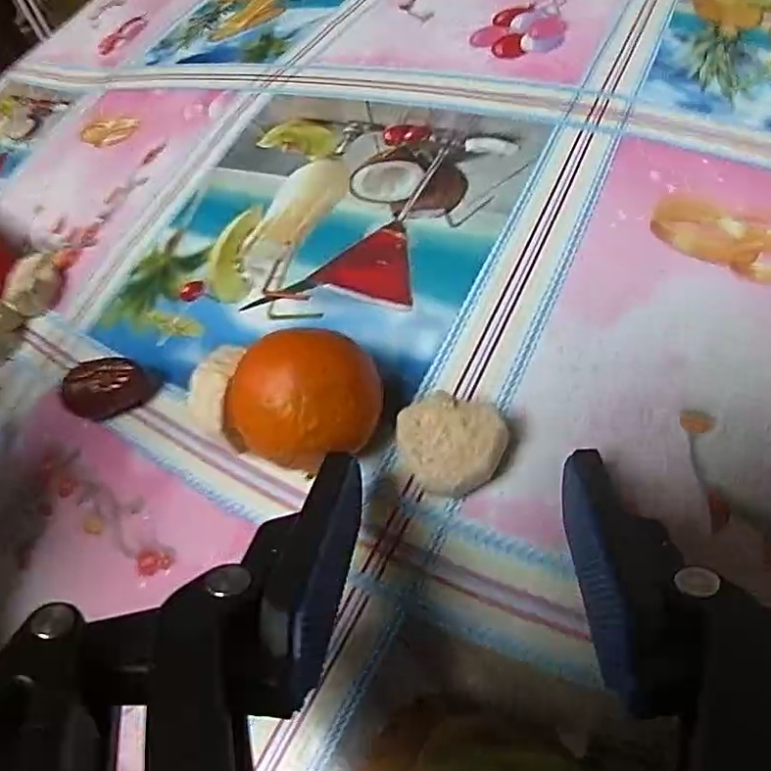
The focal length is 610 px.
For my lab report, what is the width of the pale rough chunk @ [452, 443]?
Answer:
2.3 centimeters
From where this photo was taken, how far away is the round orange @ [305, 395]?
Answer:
11.7 centimeters
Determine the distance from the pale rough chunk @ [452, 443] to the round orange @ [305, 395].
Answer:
3.1 centimeters
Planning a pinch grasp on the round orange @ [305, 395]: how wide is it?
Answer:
3.3 centimeters
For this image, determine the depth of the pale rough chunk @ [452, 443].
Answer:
12.2 centimeters
